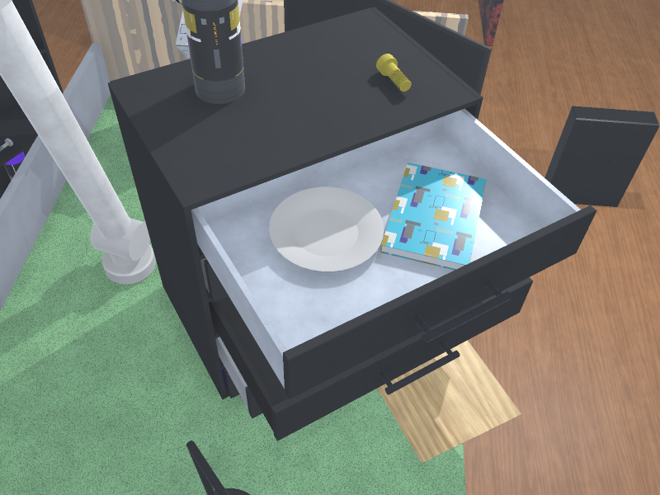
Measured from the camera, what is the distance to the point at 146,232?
4.432ft

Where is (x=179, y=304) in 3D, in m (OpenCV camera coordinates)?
(-0.290, 0.109, 1.244)

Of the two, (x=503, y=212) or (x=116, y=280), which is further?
(x=116, y=280)

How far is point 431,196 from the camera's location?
96.9 cm

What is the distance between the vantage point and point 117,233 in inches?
50.49

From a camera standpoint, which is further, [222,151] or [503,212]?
[503,212]

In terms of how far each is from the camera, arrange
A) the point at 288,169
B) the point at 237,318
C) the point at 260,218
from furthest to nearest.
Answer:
the point at 237,318
the point at 260,218
the point at 288,169

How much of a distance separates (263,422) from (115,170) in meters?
0.789

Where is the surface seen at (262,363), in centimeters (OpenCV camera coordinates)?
(-10.7, 18.4, 102.3)

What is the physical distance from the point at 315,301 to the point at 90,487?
57.1 centimetres

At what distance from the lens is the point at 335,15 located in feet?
4.727

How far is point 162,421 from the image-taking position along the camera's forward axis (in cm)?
118.4

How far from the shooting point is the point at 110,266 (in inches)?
54.05

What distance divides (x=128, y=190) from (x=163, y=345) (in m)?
0.467

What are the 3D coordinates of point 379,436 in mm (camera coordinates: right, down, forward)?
(91, 345, 1176)

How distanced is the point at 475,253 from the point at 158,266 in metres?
0.683

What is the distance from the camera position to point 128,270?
136.7 centimetres

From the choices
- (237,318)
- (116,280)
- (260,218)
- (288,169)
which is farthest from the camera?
(116,280)

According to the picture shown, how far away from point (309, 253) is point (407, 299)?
7.81 inches

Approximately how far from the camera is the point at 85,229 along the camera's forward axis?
4.871 ft

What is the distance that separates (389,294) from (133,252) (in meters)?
0.665

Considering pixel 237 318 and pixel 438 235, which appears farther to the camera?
pixel 237 318

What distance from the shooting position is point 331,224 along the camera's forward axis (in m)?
0.942
